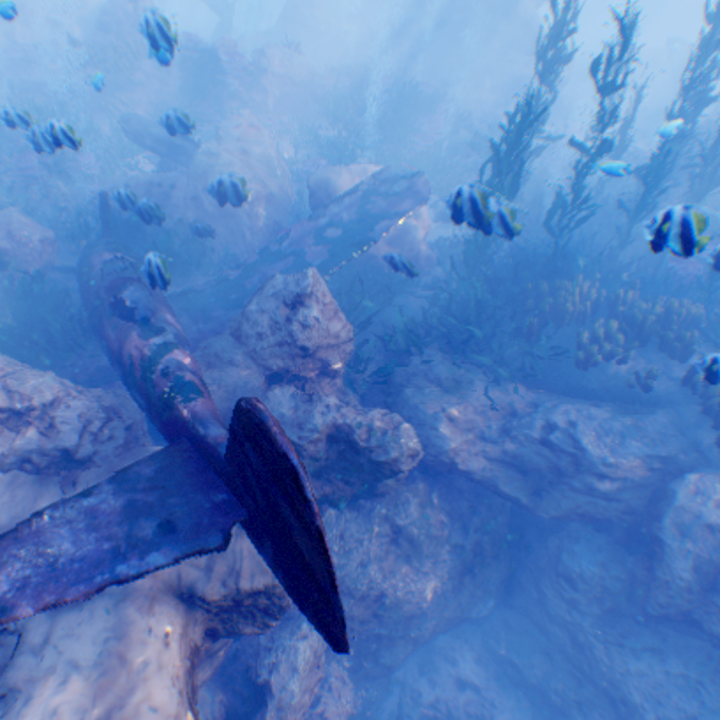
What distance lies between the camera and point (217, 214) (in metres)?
13.9

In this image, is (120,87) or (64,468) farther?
(120,87)

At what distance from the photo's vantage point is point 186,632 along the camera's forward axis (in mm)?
5649

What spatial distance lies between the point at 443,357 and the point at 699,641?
6.32 meters

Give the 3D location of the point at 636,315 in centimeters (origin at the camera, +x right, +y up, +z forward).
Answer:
(522, 82, 1161)

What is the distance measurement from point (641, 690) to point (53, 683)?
9.46m

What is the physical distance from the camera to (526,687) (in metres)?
11.5

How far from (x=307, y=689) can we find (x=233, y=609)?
240cm

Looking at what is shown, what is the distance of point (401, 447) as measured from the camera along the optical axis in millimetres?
7637

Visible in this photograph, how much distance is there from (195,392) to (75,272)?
8130mm

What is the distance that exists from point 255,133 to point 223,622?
14.3 meters

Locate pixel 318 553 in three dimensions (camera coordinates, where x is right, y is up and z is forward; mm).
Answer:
(-279, -1246, 3556)

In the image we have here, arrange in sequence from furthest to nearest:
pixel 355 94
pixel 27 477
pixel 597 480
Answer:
pixel 355 94, pixel 597 480, pixel 27 477

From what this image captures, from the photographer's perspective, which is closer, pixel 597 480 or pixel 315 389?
pixel 315 389

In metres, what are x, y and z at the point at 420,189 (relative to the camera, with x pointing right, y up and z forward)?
(1.15, 3.39, 11.77)

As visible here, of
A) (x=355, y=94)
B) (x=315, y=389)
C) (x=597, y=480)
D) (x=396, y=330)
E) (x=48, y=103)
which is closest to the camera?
(x=315, y=389)

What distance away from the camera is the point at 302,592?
4.21 metres

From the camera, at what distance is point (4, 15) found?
29.5 feet

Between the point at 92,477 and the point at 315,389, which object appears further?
the point at 315,389

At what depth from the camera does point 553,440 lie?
994 centimetres

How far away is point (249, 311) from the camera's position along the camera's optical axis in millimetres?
8359

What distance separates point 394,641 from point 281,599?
5113 mm

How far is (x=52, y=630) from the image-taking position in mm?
4986
